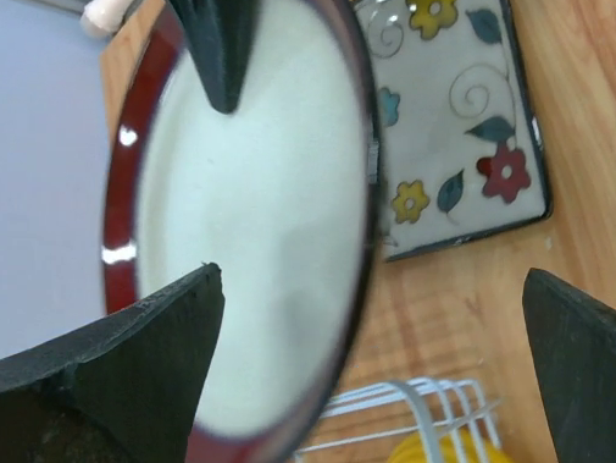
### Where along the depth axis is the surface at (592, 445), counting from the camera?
approx. 9.8 cm

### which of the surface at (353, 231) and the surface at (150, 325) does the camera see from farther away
the surface at (353, 231)

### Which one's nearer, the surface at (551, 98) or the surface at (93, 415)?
the surface at (93, 415)

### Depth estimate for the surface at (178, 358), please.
approx. 12.0 cm

